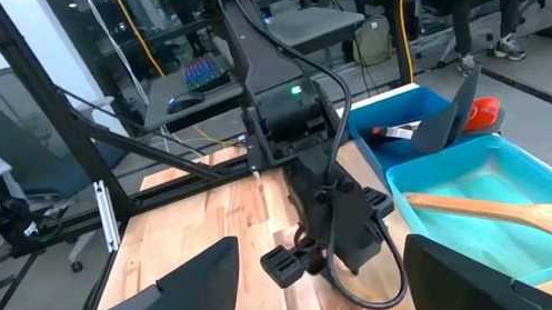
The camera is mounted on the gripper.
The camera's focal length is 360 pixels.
(1) Is the handle less than 0.8 metres from the gripper's fingertips? Reply YES or NO.
Solution: YES
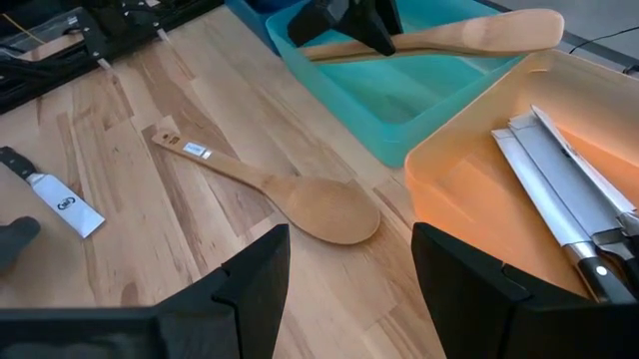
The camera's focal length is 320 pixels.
(2) Is the wooden spoon at <329, 208> less than 0.094 metres from the gripper's fingertips? Reply YES or NO.
Solution: NO
